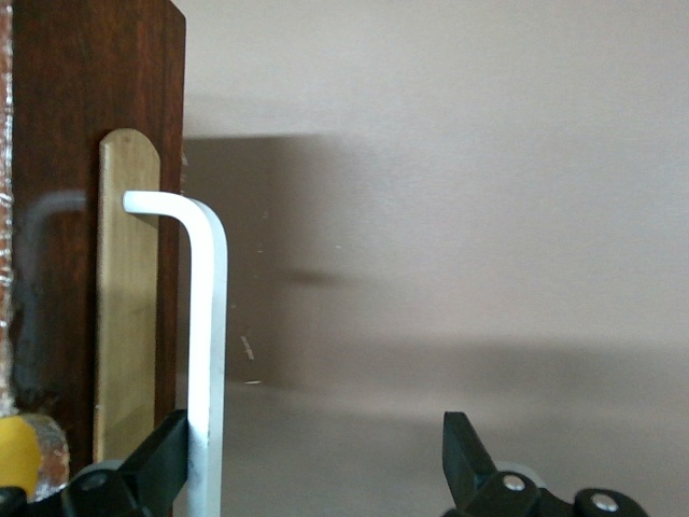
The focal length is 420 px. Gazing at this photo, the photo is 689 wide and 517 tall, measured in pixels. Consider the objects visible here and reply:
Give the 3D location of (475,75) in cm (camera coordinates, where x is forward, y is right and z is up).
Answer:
(25.8, 7.9, 11.6)

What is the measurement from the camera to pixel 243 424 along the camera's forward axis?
29.3cm

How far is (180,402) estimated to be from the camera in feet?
0.83

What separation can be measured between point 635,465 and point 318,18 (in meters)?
0.34

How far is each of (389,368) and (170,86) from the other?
0.20 m

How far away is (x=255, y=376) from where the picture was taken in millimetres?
290

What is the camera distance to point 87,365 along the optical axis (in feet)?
0.47

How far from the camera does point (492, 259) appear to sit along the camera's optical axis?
10.22 inches

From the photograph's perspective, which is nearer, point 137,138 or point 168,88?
point 137,138

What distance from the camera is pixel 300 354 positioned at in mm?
284

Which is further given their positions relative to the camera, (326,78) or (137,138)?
(326,78)

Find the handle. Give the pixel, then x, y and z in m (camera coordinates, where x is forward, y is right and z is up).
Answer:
[207, 345], at (0.137, -0.046, -0.027)

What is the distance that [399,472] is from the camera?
0.27 m

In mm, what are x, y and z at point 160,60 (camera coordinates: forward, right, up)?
(174, -78, 85)

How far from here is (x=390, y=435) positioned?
274 millimetres

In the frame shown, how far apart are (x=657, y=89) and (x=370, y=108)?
16.7 centimetres

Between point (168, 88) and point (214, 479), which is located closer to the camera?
point (214, 479)

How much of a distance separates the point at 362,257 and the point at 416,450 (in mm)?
131
